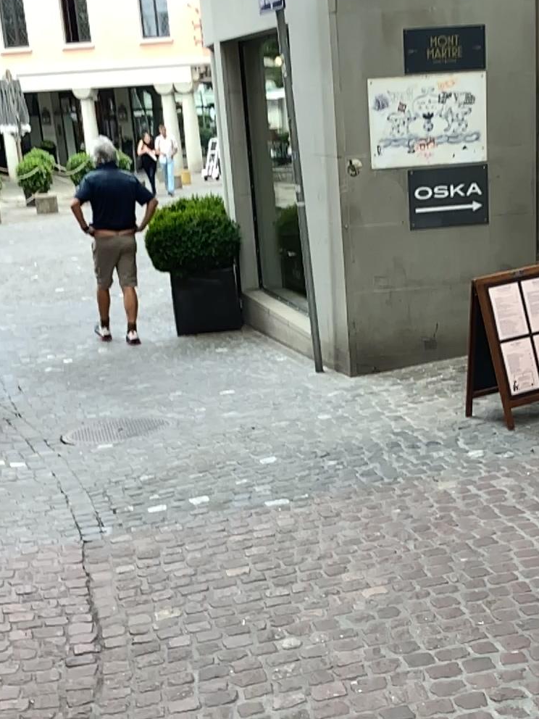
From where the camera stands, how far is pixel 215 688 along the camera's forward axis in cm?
354

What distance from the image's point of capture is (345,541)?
4.72 m

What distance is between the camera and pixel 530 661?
3.45m

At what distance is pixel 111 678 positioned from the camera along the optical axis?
12.1 ft

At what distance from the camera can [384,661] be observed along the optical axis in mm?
3582
